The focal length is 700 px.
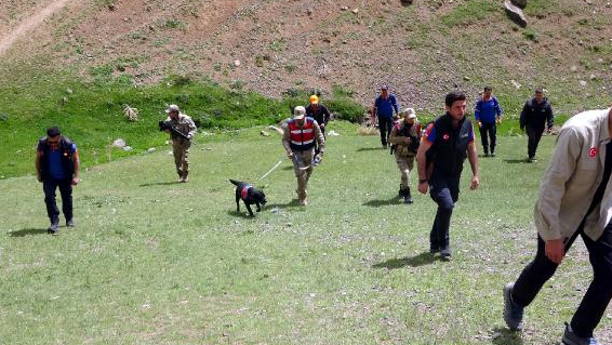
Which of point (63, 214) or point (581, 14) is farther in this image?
point (581, 14)

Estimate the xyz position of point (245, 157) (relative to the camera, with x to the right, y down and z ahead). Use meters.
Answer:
(-2.19, -0.55, 25.75)

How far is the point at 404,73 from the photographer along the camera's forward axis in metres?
40.5

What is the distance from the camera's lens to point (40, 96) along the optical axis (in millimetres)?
36341

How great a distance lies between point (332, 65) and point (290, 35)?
12.8 feet

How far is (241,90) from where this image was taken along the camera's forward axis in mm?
38653

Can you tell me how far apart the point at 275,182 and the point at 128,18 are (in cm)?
2819

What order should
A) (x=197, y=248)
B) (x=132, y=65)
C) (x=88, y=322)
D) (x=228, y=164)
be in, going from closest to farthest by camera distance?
1. (x=88, y=322)
2. (x=197, y=248)
3. (x=228, y=164)
4. (x=132, y=65)

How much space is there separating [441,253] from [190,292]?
137 inches

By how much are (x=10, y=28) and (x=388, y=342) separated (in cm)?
4291

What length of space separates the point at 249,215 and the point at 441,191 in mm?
6424

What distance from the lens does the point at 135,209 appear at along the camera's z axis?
56.4ft

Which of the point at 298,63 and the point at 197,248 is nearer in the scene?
the point at 197,248

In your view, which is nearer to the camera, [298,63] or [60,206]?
[60,206]

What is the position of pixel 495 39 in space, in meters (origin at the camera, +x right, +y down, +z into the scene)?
(11.91, -8.35, 44.24)

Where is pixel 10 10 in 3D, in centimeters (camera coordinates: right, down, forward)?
(-1909, -1047, 4549)

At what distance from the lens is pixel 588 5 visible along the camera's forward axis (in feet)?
157

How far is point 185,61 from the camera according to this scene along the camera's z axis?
40.9 m

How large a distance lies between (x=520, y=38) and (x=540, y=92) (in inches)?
942

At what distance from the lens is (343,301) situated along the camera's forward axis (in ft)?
27.2

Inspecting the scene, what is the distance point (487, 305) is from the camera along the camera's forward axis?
756 centimetres

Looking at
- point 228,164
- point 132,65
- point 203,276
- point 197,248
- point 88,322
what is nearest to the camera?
point 88,322

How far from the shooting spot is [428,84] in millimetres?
39496
